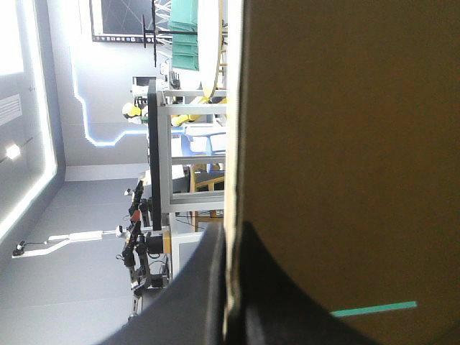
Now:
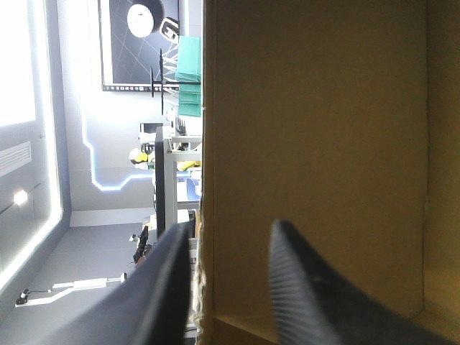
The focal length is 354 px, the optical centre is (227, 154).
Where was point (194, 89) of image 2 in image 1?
[188, 40]
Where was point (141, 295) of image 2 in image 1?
on the gripper
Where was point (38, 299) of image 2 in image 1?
[34, 250]
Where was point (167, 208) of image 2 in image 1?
[161, 163]
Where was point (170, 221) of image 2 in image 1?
[165, 176]
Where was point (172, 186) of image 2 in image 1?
[166, 141]
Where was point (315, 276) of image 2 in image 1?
on the gripper
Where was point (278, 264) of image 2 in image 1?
on the gripper
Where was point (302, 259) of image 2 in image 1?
on the gripper
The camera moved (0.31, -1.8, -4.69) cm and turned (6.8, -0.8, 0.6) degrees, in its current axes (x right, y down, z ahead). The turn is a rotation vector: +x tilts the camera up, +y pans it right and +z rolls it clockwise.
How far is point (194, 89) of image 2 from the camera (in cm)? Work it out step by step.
Match in image 1: (188, 40)
Lens distortion: small
With the camera's turn undone = (188, 40) rotated by (-6.8, 0.8, -0.6) degrees = (193, 85)
Shift in y = 85 − 89 = -4 px, too small to triangulate
Depth by eye ≈ 331.8 cm
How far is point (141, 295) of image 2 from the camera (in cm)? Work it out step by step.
Match in image 1: it moves with the camera, so can't triangulate
Depth by eye ≈ 7.5 cm
